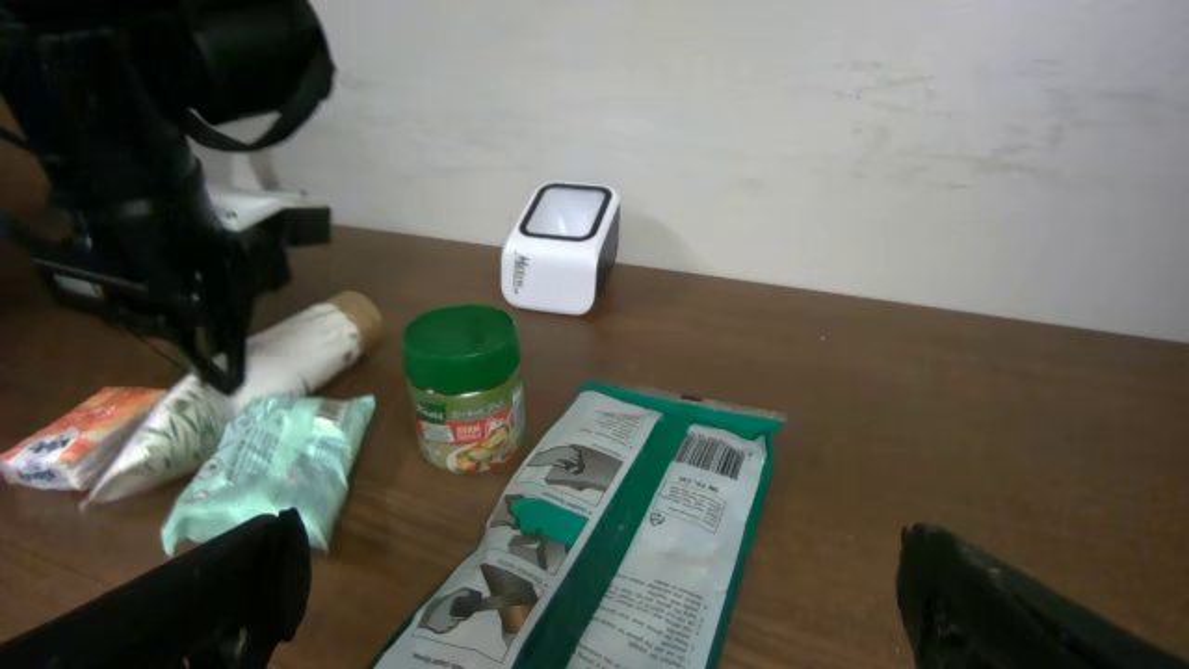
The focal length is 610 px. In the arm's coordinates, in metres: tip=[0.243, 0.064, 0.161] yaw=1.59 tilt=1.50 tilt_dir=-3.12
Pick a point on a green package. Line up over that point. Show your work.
Green package: at (614, 541)
Where the gripper would land: below the picture
Error right in the picture ≈ 0.010 m
Error up in the picture ≈ 0.147 m
Picture right, in the arm's axes = (cos(yaw), sin(yaw)) = (cos(1.59), sin(1.59)) = (-0.019, 1.000)
Picture up, in the arm's axes = (-sin(yaw), cos(yaw)) = (-1.000, -0.019)
Move = error right · picture right + error up · picture up = 0.010 · (-0.019, 1.000) + 0.147 · (-1.000, -0.019) = (-0.147, 0.007) m
Goal = tip + move = (0.243, 0.064) + (-0.147, 0.007) = (0.096, 0.071) m
Length of the move = √((-0.147)² + 0.007²) = 0.147 m
Lined up already (within 0.02 m)? 0.147 ≥ 0.02, so no
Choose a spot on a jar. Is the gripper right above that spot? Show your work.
Jar: at (461, 389)
Where the gripper would land: below the picture
Error right in the picture ≈ -0.073 m
Error up in the picture ≈ 0.208 m
Picture right, in the arm's axes = (cos(yaw), sin(yaw)) = (cos(1.59), sin(1.59)) = (-0.019, 1.000)
Picture up, in the arm's axes = (-sin(yaw), cos(yaw)) = (-1.000, -0.019)
Move = error right · picture right + error up · picture up = -0.073 · (-0.019, 1.000) + 0.208 · (-1.000, -0.019) = (-0.207, -0.077) m
Goal = tip + move = (0.243, 0.064) + (-0.207, -0.077) = (0.036, -0.013) m
Length of the move = √((-0.207)² + (-0.077)²) = 0.221 m
Lined up (within 0.02 m)? 0.221 ≥ 0.02, so no
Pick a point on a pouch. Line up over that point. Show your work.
Pouch: at (270, 467)
Where the gripper would land: below the picture
Error right in the picture ≈ -0.174 m
Error up in the picture ≈ 0.179 m
Picture right, in the arm's axes = (cos(yaw), sin(yaw)) = (cos(1.59), sin(1.59)) = (-0.019, 1.000)
Picture up, in the arm's axes = (-sin(yaw), cos(yaw)) = (-1.000, -0.019)
Move = error right · picture right + error up · picture up = -0.174 · (-0.019, 1.000) + 0.179 · (-1.000, -0.019) = (-0.176, -0.177) m
Goal = tip + move = (0.243, 0.064) + (-0.176, -0.177) = (0.067, -0.113) m
Length of the move = √((-0.176)² + (-0.177)²) = 0.250 m
Lined up already (within 0.02 m)? 0.250 ≥ 0.02, so no
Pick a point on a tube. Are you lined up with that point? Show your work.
Tube: at (281, 354)
Where the gripper would land: below the picture
Error right in the picture ≈ -0.201 m
Error up in the picture ≈ 0.264 m
Picture right, in the arm's axes = (cos(yaw), sin(yaw)) = (cos(1.59), sin(1.59)) = (-0.019, 1.000)
Picture up, in the arm's axes = (-sin(yaw), cos(yaw)) = (-1.000, -0.019)
Move = error right · picture right + error up · picture up = -0.201 · (-0.019, 1.000) + 0.264 · (-1.000, -0.019) = (-0.260, -0.206) m
Goal = tip + move = (0.243, 0.064) + (-0.260, -0.206) = (-0.017, -0.142) m
Length of the move = √((-0.260)² + (-0.206)²) = 0.332 m
Lined up (within 0.02 m)? 0.332 ≥ 0.02, so no
